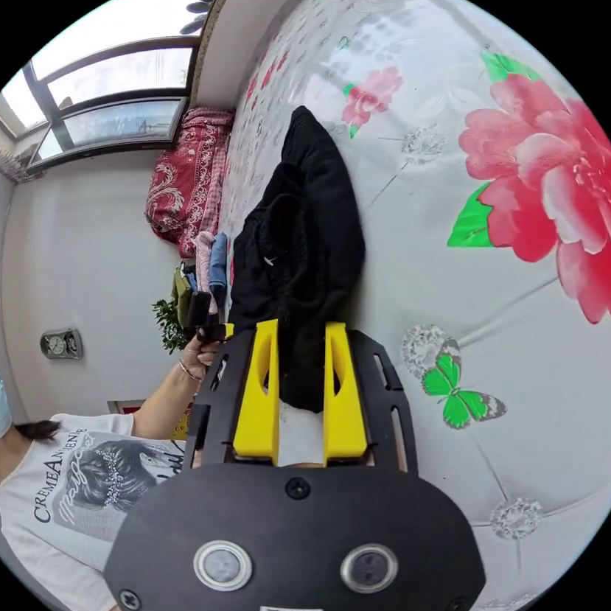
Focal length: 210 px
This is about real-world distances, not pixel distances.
Find the distance between the point at (161, 321) and the point at (468, 359). Roughly is fine. Reply in plain English.
Roughly 189cm.
So which is further, the point at (141, 217) or the point at (371, 231)? Reply in plain English.
It's the point at (141, 217).
I need to know: is the point at (181, 301) over 43cm from the camera?
Yes
Is it the point at (107, 312) or the point at (443, 458) that's closer to the camera? Reply in plain English.
The point at (443, 458) is nearer.
what depth is the point at (468, 359) at
Roughly is fine. Reply in plain English.
Approximately 9cm.
What is the direct line distance between the point at (371, 231) and the point at (107, 312)? Roughly is fine. Reply in plain English.
Somewhere around 241cm.
Camera distance of the point at (161, 321)? Roughly is fine. Reply in plain English.
Around 147cm.
